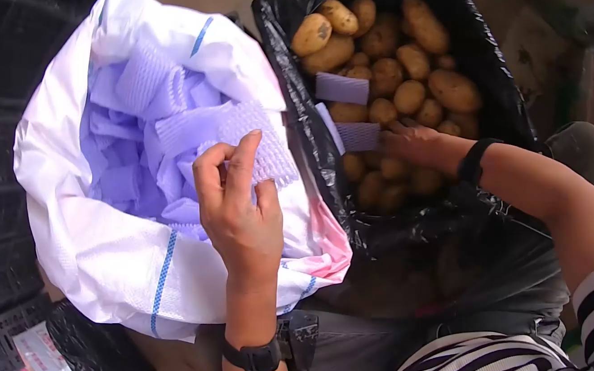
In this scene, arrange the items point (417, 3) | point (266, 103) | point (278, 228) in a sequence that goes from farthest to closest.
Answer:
point (417, 3), point (266, 103), point (278, 228)

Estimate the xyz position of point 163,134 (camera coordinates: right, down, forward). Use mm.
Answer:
(-163, -61, 301)

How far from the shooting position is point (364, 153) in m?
0.529

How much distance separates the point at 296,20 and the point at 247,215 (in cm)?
36.0

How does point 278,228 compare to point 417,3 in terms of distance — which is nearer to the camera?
point 278,228

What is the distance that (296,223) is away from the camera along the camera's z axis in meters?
0.401

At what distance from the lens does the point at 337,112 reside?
50.7cm

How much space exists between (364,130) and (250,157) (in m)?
0.349

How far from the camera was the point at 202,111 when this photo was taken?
308 mm

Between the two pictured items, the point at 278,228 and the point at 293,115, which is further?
the point at 293,115

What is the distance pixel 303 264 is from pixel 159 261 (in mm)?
179

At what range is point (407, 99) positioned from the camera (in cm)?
46.7

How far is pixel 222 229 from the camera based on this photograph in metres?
0.202

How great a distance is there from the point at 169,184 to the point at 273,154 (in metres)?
0.202

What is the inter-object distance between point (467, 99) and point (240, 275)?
0.431 metres

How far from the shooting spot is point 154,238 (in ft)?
0.869

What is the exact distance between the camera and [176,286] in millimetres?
264

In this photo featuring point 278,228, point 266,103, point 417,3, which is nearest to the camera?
point 278,228

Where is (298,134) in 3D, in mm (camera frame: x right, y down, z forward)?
(2, -74, 401)

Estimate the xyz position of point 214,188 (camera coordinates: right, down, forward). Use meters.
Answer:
(-0.064, 0.002, 0.204)

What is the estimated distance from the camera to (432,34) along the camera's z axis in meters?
0.413

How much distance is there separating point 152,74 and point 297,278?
0.300 metres
